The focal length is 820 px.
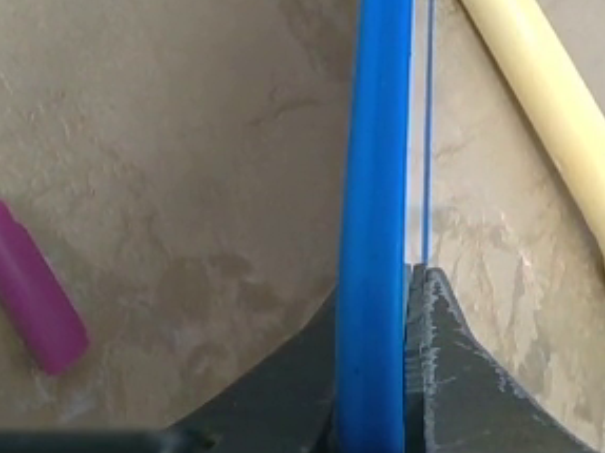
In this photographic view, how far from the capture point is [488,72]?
390mm

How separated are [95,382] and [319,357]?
0.414ft

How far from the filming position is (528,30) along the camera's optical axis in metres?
0.375

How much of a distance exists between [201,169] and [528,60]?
195mm

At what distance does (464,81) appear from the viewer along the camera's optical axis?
1.228 ft

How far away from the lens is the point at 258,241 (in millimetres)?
261

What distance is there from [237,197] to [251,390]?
171mm

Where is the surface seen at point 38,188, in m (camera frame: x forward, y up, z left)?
(0.219, 0.010, 0.065)

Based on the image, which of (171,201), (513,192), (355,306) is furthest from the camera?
(513,192)

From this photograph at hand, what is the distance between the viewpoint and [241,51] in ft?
0.918

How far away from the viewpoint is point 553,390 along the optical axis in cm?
35.0

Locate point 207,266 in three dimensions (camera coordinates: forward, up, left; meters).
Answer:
(0.246, -0.011, 0.026)

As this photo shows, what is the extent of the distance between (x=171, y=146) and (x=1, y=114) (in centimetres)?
4.9

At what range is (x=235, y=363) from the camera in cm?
24.3

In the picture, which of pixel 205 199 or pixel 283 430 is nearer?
pixel 283 430

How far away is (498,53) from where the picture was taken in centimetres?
38.5

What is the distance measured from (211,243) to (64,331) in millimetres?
57

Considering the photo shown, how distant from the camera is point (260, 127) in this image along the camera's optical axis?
0.904 feet

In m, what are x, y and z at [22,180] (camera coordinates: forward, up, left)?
(0.217, 0.012, 0.068)

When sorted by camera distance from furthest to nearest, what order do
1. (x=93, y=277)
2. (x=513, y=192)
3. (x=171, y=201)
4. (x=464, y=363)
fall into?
(x=513, y=192) → (x=171, y=201) → (x=93, y=277) → (x=464, y=363)

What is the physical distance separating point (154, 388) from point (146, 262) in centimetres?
3.3

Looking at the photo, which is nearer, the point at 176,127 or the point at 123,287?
the point at 123,287

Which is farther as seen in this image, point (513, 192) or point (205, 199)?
point (513, 192)
